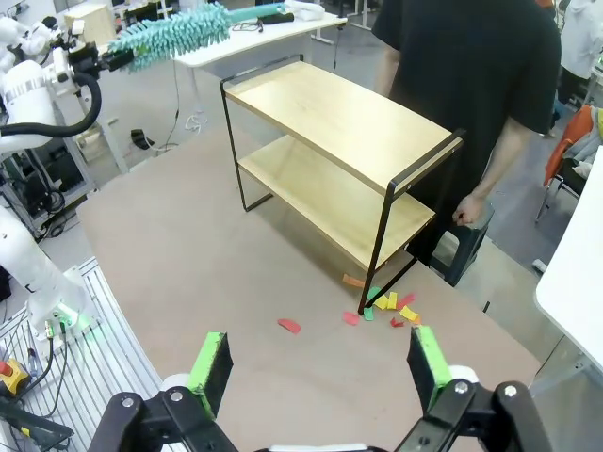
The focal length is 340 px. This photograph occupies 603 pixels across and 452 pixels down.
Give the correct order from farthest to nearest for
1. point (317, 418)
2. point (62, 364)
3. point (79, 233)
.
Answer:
point (79, 233) > point (62, 364) > point (317, 418)

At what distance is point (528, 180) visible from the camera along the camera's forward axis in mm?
2235

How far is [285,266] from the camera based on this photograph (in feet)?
2.507

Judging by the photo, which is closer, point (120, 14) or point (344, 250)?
point (344, 250)

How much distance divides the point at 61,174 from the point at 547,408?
3.248 m

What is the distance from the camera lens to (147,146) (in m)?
2.485

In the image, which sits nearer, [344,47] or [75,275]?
[75,275]

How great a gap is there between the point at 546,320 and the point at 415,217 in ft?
4.870

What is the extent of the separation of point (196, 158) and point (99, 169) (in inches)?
72.75

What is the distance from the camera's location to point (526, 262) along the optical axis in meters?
1.778

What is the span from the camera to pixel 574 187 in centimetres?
166.8

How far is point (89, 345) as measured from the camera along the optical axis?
2.527 feet

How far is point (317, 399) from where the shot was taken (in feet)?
1.892

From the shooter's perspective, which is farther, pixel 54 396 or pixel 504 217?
pixel 504 217

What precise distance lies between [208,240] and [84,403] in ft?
1.801

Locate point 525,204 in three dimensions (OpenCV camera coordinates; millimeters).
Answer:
(1633, -216, 2078)

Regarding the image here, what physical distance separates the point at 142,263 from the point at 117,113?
2.855 metres

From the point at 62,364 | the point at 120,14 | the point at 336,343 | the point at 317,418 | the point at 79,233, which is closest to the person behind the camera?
the point at 317,418

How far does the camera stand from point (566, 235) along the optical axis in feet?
2.593

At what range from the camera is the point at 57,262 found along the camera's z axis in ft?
5.900

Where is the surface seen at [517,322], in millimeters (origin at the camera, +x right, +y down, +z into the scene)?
(1147, 462, 1491)

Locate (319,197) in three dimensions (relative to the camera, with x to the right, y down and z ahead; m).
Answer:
(0.040, -0.074, 0.670)

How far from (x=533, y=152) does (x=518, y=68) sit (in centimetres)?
251.4
